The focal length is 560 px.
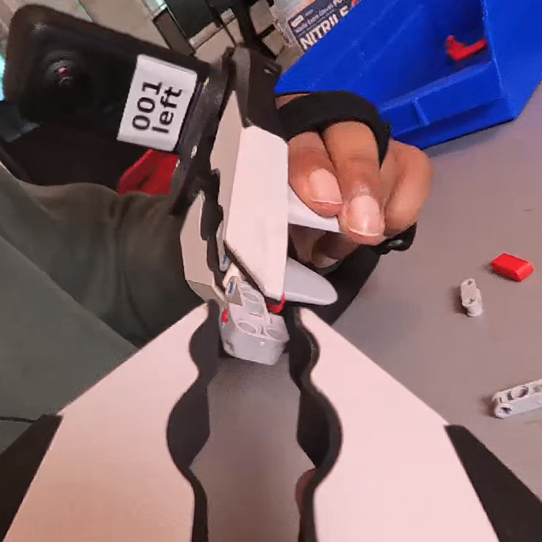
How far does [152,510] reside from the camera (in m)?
0.073

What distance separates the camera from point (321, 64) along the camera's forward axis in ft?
1.944

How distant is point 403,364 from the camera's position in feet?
0.923

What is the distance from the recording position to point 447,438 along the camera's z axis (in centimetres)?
8.8

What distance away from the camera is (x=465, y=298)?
0.284 m

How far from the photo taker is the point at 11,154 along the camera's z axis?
79.3 centimetres

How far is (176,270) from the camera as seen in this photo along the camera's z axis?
0.408m

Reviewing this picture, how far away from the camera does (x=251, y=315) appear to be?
0.484 ft
